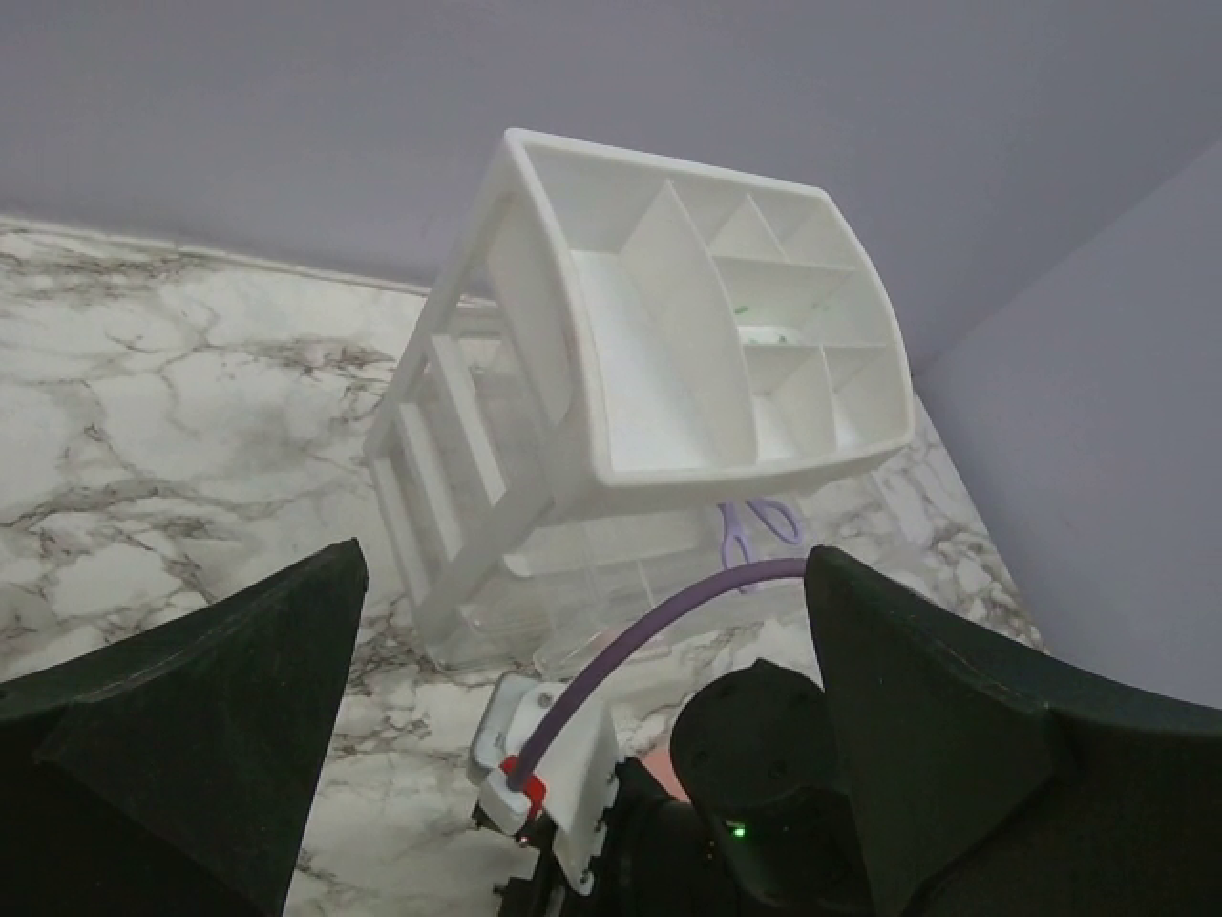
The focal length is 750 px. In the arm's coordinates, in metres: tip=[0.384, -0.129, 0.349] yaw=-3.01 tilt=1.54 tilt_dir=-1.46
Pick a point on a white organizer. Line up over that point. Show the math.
White organizer: pixel (684, 348)
Spot straight below the gripper: (291, 859)
Gap right in the picture ≈ 0.105 m
Gap up in the picture ≈ 0.214 m
Picture right, in the arm's axes = (cos(yaw), sin(yaw)) = (cos(-3.01), sin(-3.01)) = (-0.991, -0.131)
Picture up, in the arm's axes = (-sin(yaw), cos(yaw)) = (0.131, -0.991)
Move = gap right × picture right + gap up × picture up = 0.105 × (-0.991, -0.131) + 0.214 × (0.131, -0.991) = (-0.076, -0.226) m
Goal = tip + move = (0.384, -0.129) + (-0.076, -0.226) = (0.308, -0.355) m
Length of the move = √((-0.076)² + (-0.226)²) = 0.238 m
Lined up already (within 0.02 m)? 0.238 ≥ 0.02, so no
